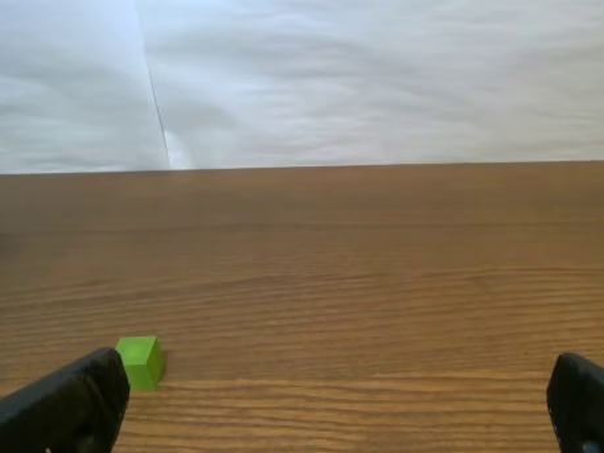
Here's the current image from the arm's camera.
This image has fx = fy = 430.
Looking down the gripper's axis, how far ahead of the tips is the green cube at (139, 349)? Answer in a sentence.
The axial distance from the jaws to the green cube at (139, 349) is 15.6 centimeters.
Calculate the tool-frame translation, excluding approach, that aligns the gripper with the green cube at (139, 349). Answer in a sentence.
To line the gripper up with the green cube at (139, 349) in its own frame, it should move 14.1 centimeters to the left and 13.7 centimeters down.
